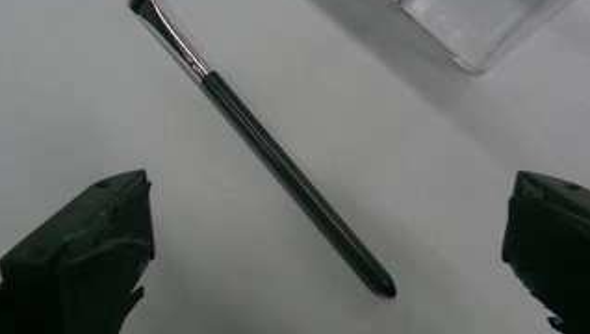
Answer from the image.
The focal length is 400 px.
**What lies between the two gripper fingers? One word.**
Brush

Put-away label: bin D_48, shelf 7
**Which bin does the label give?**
The label gives bin D_48.

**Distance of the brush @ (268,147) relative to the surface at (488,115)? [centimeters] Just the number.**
8.6

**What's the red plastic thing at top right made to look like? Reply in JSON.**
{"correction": "The plastic thing at top right is clear, not red."}

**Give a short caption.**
Dark-handled brush on a pale surface

